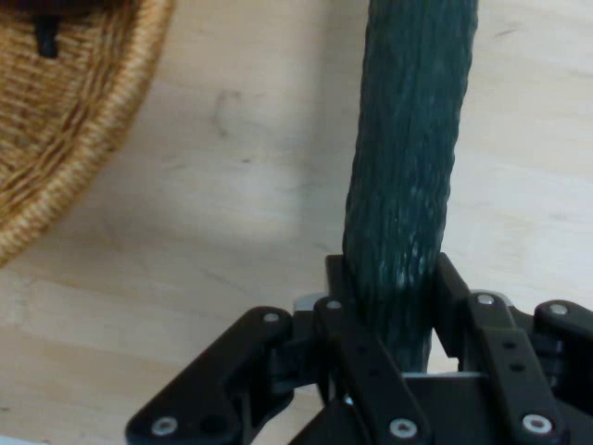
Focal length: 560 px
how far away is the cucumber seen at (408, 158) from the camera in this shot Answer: 16.7cm
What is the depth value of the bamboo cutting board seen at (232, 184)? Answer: 23.6cm
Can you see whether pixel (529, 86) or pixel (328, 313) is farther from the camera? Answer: pixel (529, 86)
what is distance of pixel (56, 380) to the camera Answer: 22.6cm
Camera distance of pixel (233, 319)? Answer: 23.0cm
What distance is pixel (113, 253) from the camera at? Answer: 23.2cm
